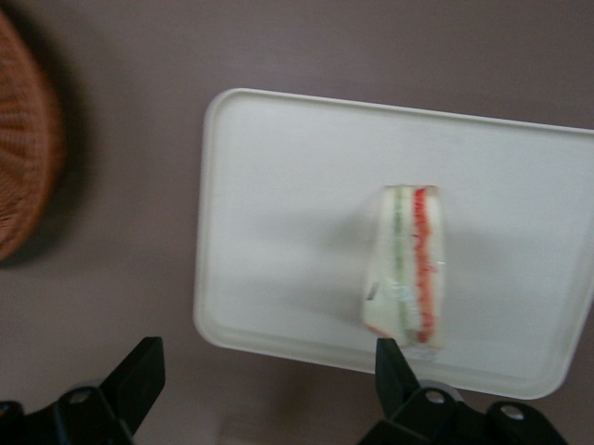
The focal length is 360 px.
(1) What is the depth value of the tray located at column 278, row 186, in inches?
Solution: 13.8
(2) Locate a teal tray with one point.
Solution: Teal tray not found
(3) Please compute the straight-line distance between point column 477, row 198 and point column 190, row 310. In inches, please.
Solution: 12.4
(4) Give the pixel coordinates of the sandwich.
Solution: column 409, row 268
